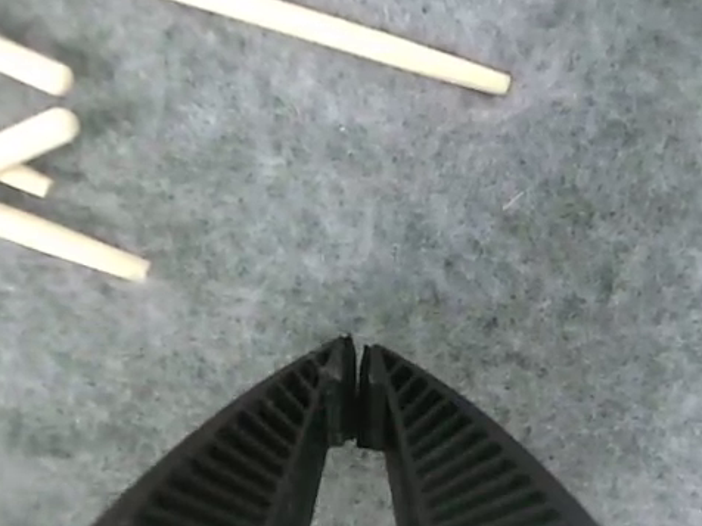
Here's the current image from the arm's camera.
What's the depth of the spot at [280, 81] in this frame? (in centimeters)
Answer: I'd say 12.8 centimeters.
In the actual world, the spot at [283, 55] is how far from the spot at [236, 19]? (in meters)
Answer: Around 0.011 meters.
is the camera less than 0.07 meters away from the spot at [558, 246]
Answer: No.
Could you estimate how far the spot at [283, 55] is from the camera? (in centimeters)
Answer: The camera is 12.8 centimeters from the spot at [283, 55].
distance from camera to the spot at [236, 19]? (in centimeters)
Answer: Estimated at 12.6 centimeters.
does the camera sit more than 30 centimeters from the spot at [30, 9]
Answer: No.
